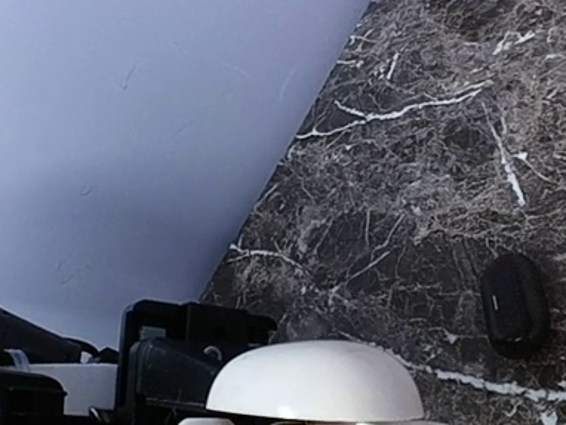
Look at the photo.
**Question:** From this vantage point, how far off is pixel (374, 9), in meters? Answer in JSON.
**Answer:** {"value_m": 0.649}

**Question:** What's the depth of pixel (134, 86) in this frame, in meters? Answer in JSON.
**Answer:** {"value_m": 0.597}

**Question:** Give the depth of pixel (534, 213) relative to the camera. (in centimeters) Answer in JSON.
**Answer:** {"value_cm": 31.4}

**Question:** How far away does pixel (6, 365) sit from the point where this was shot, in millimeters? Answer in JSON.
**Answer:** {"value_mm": 147}

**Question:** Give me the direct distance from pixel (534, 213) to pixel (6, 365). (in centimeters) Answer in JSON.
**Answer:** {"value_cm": 31.3}

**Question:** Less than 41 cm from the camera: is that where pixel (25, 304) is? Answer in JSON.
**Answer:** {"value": false}

